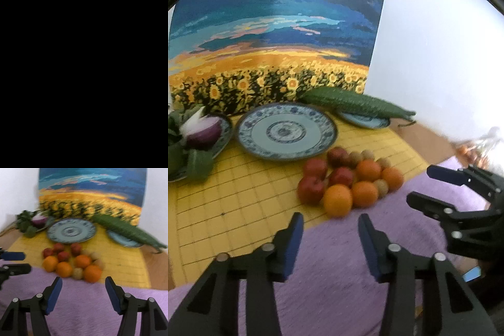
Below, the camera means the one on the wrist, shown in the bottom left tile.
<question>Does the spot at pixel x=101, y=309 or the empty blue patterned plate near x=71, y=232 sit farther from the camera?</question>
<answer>the empty blue patterned plate near x=71, y=232</answer>
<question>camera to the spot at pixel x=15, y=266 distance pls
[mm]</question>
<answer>~106 mm</answer>
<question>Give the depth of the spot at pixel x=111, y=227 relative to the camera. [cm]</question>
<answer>~28 cm</answer>
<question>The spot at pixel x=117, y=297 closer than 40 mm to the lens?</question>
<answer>no</answer>
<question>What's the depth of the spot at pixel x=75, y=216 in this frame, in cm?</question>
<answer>~38 cm</answer>
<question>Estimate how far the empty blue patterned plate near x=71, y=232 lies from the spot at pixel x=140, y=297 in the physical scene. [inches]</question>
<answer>~11 in</answer>
